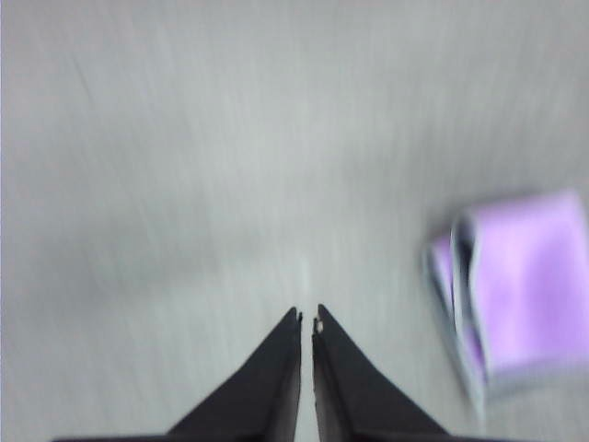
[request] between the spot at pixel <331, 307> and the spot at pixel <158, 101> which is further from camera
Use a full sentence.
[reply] Given the spot at pixel <331, 307> and the spot at pixel <158, 101>, the farther one from the lens is the spot at pixel <158, 101>.
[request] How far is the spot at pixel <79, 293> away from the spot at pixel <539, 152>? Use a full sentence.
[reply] The spot at pixel <539, 152> lies at a distance from the spot at pixel <79, 293> of about 0.447 m.
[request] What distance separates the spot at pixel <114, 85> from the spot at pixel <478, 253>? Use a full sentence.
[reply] The estimated distance from the spot at pixel <478, 253> to the spot at pixel <114, 85> is 0.378 m.
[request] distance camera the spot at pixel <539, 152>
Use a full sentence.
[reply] The z-distance from the camera to the spot at pixel <539, 152> is 0.420 m.
